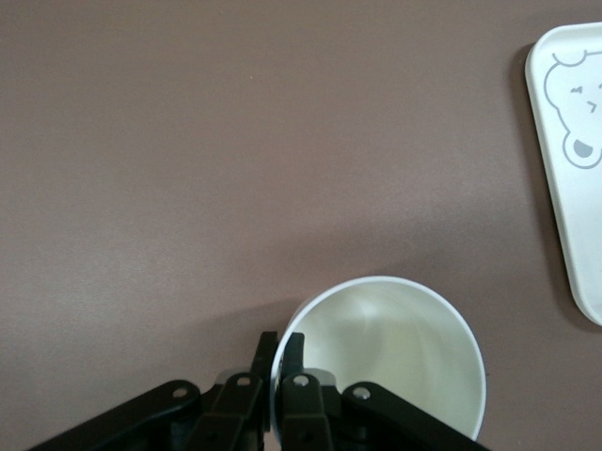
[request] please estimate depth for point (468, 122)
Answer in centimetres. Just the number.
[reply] 26.5
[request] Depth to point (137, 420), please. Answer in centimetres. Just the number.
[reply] 9.8
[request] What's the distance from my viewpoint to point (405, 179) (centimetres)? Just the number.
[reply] 25.6
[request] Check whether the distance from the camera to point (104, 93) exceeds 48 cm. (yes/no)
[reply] no
